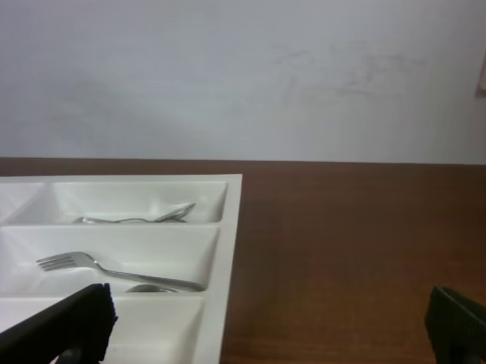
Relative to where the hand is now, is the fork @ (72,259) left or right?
Left
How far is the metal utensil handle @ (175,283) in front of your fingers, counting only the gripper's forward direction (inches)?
~7.5in
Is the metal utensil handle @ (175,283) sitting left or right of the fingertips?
Left
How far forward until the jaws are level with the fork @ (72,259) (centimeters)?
~22.0cm
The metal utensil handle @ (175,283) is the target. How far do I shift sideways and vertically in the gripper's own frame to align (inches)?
Left 3.7in, down 6.6in
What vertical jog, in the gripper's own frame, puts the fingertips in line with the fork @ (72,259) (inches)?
Down 6.3in
